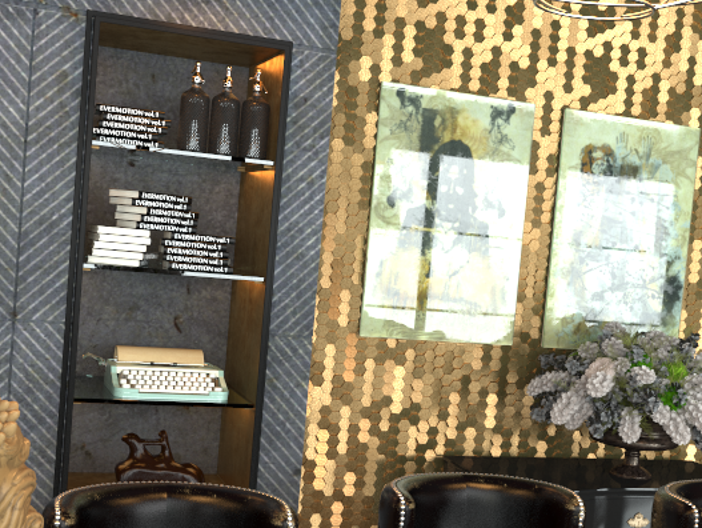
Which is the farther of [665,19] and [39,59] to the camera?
[665,19]

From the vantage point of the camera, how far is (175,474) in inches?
180

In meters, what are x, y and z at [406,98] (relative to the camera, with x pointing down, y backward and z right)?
(-0.70, -5.02, 0.24)

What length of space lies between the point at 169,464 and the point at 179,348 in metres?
0.60

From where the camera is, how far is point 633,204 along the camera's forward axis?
17.6ft

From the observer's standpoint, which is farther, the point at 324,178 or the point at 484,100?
the point at 484,100

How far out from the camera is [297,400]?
15.4ft

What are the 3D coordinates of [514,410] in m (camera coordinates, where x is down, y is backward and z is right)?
(0.66, -5.28, 0.74)

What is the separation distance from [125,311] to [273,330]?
2.53ft

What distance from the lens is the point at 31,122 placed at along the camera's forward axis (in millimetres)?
4385

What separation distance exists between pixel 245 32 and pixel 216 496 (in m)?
2.48

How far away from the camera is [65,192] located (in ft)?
14.5

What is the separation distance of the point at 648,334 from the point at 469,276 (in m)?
0.81

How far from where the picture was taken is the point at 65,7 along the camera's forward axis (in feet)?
14.4

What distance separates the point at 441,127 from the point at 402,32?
424mm

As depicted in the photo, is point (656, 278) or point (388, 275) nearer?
point (388, 275)

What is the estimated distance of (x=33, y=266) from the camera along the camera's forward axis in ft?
14.5

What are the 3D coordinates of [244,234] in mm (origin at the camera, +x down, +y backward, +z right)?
(-123, -5034, -441)

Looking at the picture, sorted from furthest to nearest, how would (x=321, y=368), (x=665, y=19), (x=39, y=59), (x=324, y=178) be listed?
(x=665, y=19) > (x=321, y=368) > (x=324, y=178) > (x=39, y=59)

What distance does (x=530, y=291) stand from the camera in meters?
5.27

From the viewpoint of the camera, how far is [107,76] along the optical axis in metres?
5.03

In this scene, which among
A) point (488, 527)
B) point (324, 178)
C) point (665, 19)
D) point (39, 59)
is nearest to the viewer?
point (488, 527)

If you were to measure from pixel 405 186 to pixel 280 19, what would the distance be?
0.88m
